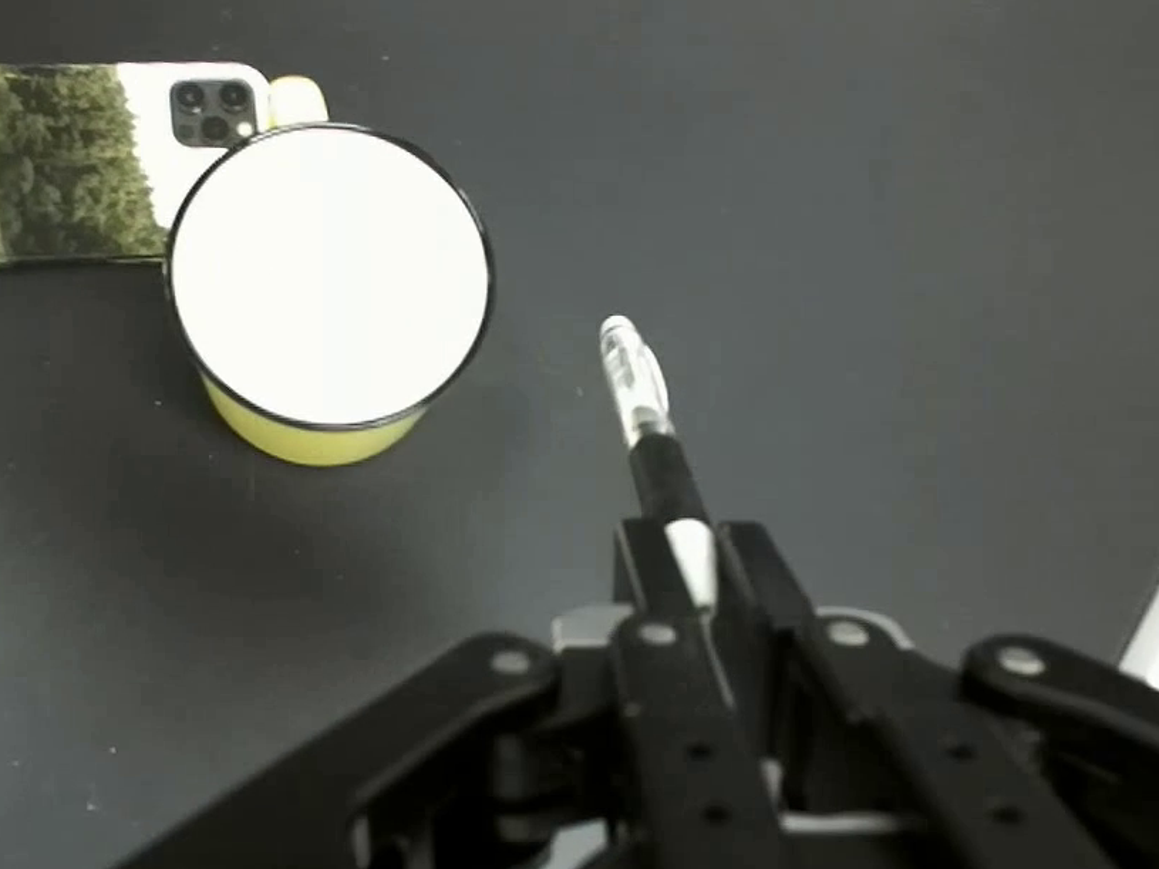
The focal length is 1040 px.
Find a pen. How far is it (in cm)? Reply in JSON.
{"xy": [634, 376], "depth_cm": 20.9}
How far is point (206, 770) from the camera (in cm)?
35.3
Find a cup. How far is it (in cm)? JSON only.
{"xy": [330, 248], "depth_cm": 30.8}
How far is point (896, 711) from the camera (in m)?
0.10
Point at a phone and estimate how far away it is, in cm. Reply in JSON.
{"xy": [2, 162], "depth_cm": 36.7}
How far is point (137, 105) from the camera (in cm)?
38.1
